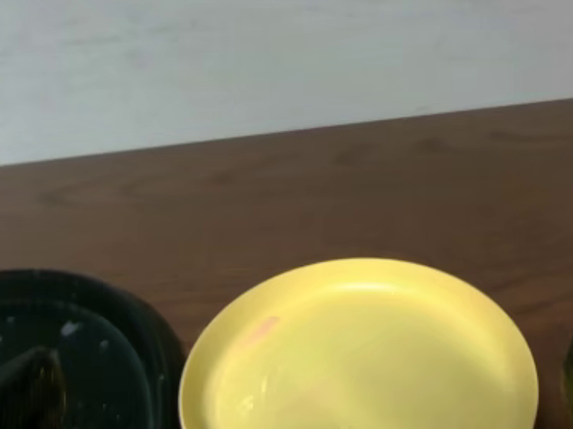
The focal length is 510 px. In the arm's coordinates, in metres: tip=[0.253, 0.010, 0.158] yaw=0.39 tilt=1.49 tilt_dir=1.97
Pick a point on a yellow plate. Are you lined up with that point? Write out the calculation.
Yellow plate: pixel (359, 376)
Spot straight below the gripper: below the image
Offset right in the image ≈ 0.011 m
Offset up in the image ≈ 0.137 m
Image right, in the arm's axes = (cos(yaw), sin(yaw)) = (cos(0.39), sin(0.39)) = (0.925, 0.380)
Image up, in the arm's axes = (-sin(yaw), cos(yaw)) = (-0.380, 0.925)
Move = offset right * image right + offset up * image up = 0.011 * (0.925, 0.380) + 0.137 * (-0.380, 0.925) = (-0.042, 0.131) m
New position = tip + move = (0.253, 0.010) + (-0.042, 0.131) = (0.211, 0.141) m
Length of the move = sqrt((-0.042)^2 + 0.131^2) = 0.138 m
Lined up (within 0.02 m)? 0.138 >= 0.02, so no
